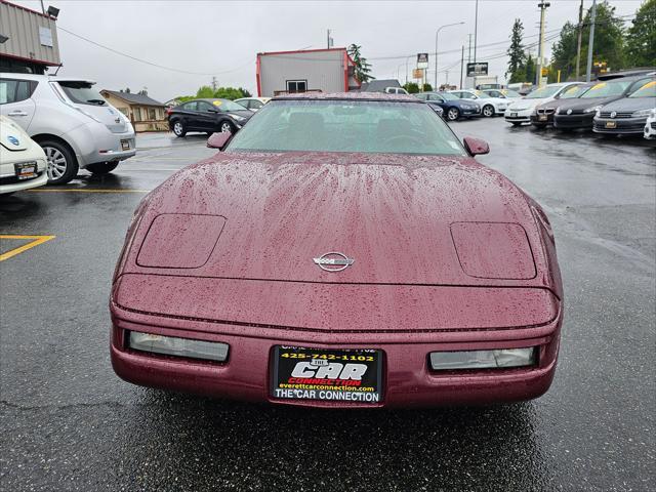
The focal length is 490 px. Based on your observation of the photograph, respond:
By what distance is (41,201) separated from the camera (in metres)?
6.52

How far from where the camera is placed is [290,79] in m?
32.9

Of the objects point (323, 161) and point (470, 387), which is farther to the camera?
point (323, 161)

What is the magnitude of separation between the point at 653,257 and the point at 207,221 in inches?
155

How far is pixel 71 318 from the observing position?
301 centimetres

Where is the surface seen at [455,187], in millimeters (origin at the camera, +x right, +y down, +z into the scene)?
(561, -259, 2176)

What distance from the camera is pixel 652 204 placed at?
6137 mm

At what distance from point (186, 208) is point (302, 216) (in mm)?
493

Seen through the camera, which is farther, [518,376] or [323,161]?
[323,161]

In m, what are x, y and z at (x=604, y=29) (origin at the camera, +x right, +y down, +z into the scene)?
(39.56, -31.04, 70.88)

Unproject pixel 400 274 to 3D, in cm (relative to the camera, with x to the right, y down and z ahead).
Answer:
(25, 10, 169)

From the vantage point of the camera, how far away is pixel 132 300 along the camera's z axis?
5.48 ft

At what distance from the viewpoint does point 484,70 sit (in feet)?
234

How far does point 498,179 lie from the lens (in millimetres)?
2324

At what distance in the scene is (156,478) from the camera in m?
1.72

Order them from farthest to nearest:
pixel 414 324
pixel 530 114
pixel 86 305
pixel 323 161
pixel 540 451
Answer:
pixel 530 114 > pixel 86 305 > pixel 323 161 > pixel 540 451 > pixel 414 324

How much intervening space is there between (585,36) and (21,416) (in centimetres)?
9179

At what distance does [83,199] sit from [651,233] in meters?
6.72

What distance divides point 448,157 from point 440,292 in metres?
1.33

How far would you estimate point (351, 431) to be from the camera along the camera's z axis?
1.96m

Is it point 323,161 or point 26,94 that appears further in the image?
point 26,94

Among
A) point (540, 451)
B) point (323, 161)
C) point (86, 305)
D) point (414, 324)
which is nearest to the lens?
point (414, 324)

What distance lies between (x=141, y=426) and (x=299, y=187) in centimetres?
117
